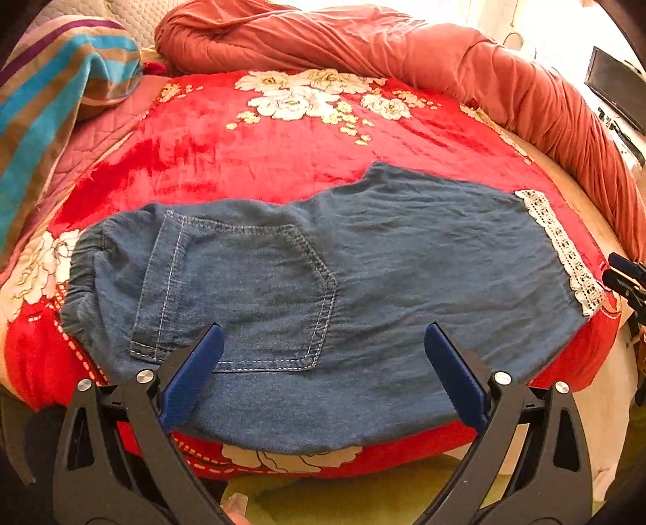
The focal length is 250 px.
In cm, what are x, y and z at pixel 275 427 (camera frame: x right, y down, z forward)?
(-2.2, 8.1, 9.7)

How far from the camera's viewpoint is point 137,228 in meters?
0.126

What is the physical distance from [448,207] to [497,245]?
0.211 ft

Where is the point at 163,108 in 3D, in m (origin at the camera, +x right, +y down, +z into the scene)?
(-0.325, -0.308, 0.363)

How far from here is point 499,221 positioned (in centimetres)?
22.8

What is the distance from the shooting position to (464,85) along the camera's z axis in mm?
500

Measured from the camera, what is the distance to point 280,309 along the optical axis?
14.4 cm

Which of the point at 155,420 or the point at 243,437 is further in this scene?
the point at 243,437

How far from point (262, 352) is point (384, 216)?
0.469 ft

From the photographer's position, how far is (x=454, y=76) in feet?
1.588

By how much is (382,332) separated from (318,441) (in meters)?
0.076

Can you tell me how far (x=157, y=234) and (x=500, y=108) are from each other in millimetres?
882

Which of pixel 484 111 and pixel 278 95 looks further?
pixel 484 111

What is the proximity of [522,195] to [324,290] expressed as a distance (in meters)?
0.332

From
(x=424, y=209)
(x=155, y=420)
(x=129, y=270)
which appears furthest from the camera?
(x=424, y=209)

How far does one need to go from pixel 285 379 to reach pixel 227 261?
82 millimetres

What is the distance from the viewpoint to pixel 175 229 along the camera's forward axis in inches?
5.38

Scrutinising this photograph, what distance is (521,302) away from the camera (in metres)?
0.163

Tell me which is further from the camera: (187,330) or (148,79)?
(148,79)

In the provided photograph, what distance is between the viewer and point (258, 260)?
16.1cm

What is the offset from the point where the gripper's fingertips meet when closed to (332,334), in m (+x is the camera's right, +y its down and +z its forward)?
(0.006, 0.009, 0.009)

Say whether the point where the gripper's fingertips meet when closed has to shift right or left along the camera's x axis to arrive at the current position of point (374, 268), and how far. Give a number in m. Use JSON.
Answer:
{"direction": "right", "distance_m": 0.036}

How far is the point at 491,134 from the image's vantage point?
0.434 meters

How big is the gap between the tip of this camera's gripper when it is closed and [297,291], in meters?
0.030

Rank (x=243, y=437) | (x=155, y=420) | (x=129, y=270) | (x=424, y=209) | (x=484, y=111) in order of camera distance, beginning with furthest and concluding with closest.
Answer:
(x=484, y=111)
(x=424, y=209)
(x=129, y=270)
(x=243, y=437)
(x=155, y=420)

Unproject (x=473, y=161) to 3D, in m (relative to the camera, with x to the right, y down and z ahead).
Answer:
(0.251, -0.159, 0.334)

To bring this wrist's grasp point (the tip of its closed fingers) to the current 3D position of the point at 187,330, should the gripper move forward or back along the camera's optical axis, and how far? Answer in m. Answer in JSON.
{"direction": "back", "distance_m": 0.025}
